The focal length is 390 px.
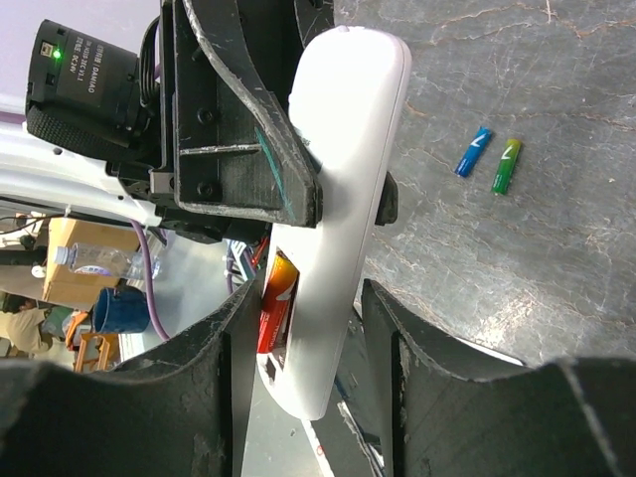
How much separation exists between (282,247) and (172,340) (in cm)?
5.9

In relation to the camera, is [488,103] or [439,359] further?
[488,103]

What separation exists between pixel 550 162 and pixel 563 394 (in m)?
0.293

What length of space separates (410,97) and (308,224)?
0.326 m

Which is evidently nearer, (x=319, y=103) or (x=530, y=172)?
(x=319, y=103)

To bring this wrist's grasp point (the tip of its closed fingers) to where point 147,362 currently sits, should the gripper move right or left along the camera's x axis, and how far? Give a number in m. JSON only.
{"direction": "left", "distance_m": 0.030}

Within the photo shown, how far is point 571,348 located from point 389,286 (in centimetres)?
15.3

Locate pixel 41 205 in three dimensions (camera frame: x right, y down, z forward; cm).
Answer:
(-48.5, -6.0, 67.7)

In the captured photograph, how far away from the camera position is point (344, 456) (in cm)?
36.1

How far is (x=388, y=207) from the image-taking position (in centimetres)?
11.8

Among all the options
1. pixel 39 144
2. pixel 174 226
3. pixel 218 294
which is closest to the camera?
pixel 39 144

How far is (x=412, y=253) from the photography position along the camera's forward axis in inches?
13.83

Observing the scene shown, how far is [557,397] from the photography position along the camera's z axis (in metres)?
0.035

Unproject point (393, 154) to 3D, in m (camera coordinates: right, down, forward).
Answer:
(0.077, -0.085, 0.390)

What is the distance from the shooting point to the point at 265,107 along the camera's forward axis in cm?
12.2

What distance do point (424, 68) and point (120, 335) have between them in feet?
2.821

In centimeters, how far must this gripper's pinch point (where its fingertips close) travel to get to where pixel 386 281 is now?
23.0

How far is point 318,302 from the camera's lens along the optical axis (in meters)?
0.128

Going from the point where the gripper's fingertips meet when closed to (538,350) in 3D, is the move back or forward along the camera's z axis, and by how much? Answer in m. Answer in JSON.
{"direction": "forward", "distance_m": 0.112}

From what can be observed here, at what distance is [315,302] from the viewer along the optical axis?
12.9 cm

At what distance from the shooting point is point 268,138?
0.389 ft

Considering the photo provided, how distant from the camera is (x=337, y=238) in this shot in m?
0.118

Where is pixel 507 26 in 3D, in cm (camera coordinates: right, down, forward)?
(16.1, -17.9, 32.3)

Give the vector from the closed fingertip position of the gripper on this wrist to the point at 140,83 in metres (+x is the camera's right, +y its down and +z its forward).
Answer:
(-0.093, -0.102, 0.059)

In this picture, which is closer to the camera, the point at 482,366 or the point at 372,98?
the point at 482,366

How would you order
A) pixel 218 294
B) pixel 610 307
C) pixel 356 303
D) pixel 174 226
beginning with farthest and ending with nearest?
pixel 218 294 > pixel 174 226 > pixel 356 303 > pixel 610 307

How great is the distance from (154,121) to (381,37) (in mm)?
181
